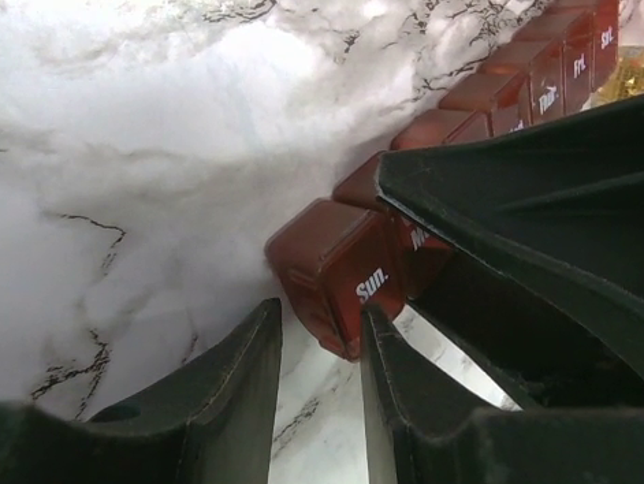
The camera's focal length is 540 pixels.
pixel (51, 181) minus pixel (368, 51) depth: -0.054 metres
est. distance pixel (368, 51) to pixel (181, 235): 0.079 metres
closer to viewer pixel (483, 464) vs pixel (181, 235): Pixel (483, 464)
